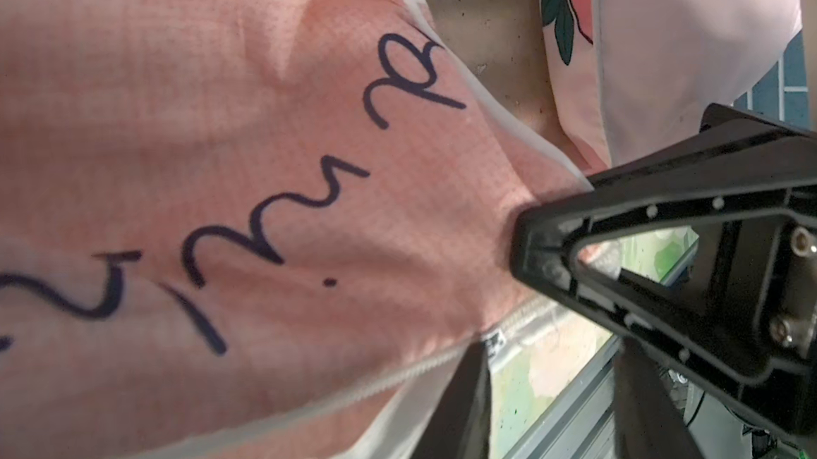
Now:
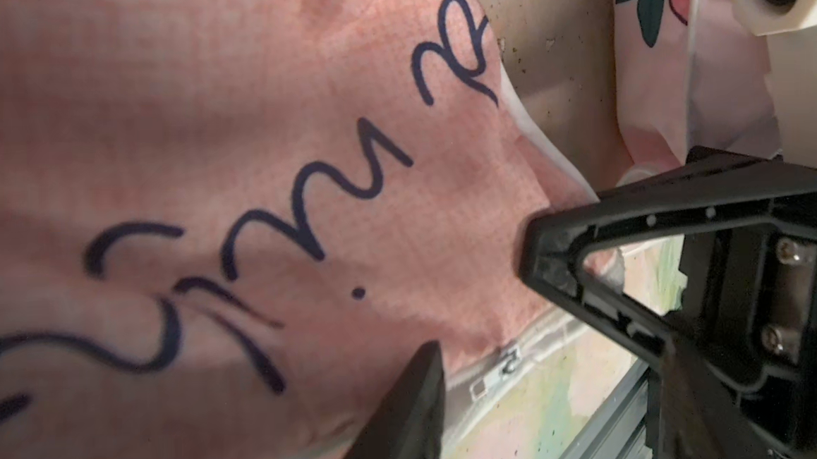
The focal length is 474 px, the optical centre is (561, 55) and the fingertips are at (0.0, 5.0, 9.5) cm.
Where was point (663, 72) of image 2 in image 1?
[581, 87]
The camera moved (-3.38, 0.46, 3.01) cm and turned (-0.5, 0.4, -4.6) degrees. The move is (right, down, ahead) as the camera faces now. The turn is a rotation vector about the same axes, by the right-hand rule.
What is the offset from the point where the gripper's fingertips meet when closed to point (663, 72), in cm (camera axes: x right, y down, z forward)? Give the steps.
In image 1: (581, 87)
Lens distortion: small
Corrected for the turn = (581, 87) rotated by (0.5, -0.4, 4.6) degrees = (575, 84)
Disparity in x = 575 - 663 = -88 px
Pixels from centre = 575 - 561 = 14 px
Depth = (focal length * move right - pixels from centre * move ahead) / disparity = (474 * (-3.38) - 14 * 3.01) / (-88) = (-1602.12 - 42.14) / (-88) = -1644.26 / (-88) = 18.7 cm
Right of the camera = (x - centre x) * depth / focal length = (663 - 561) * 18.7 / 474 = 4.0 cm
Down from the camera = (y - centre y) * depth / focal length = (72 - 55) * 18.7 / 474 = 0.7 cm
From the fingertips = (right, down, depth) - fingertips = (4.0, 0.7, 18.7) - (0.0, 5.0, 9.5) = (4.0, -4.3, 9.2) cm
Would the fingertips close on that exact spot? no
